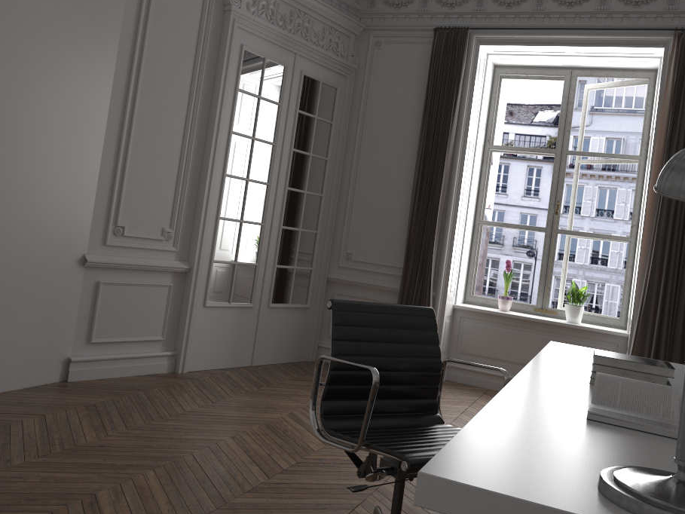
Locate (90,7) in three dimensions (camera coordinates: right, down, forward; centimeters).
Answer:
(-155, -153, 402)

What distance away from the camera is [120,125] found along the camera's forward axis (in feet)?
14.4

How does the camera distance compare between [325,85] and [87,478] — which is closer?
[87,478]

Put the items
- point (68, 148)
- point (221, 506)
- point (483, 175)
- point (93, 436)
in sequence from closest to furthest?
point (221, 506), point (93, 436), point (68, 148), point (483, 175)

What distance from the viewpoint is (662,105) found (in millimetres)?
5116

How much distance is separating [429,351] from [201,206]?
2.85 m

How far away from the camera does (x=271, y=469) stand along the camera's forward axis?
10.7 feet

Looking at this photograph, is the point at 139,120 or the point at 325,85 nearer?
the point at 139,120

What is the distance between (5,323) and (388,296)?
10.5 ft

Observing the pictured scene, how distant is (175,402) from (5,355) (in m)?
1.01

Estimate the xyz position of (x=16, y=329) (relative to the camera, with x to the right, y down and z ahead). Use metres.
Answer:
(-1.89, 0.42, 3.90)

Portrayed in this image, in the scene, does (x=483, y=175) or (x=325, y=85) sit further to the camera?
(x=483, y=175)

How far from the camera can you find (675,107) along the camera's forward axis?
201 inches

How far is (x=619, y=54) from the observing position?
221 inches

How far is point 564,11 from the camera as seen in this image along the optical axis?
545 centimetres

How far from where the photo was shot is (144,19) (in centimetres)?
440

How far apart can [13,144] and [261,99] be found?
81.8 inches

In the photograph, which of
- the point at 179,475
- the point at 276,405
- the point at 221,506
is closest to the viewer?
the point at 221,506

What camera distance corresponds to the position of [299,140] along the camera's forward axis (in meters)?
5.68

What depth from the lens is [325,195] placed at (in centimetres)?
603

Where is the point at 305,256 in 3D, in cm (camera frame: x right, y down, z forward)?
(-33, -1, 593)

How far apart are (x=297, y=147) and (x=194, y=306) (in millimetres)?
1631

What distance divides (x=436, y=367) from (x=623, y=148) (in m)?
7.13
